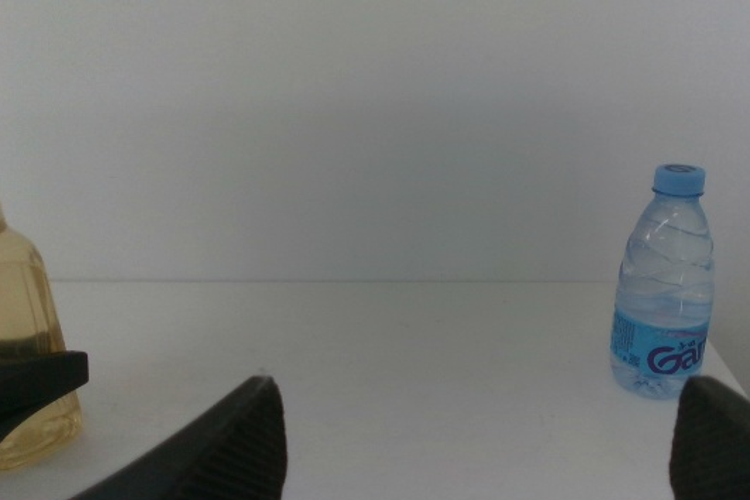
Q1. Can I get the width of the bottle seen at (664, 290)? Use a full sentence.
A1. The true width of the bottle seen at (664, 290) is 0.063 m.

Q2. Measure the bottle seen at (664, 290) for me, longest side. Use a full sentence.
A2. Measured along its longest side, the bottle seen at (664, 290) is about 0.166 m.

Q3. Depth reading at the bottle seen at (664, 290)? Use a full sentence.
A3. The depth of the bottle seen at (664, 290) is 0.437 m.

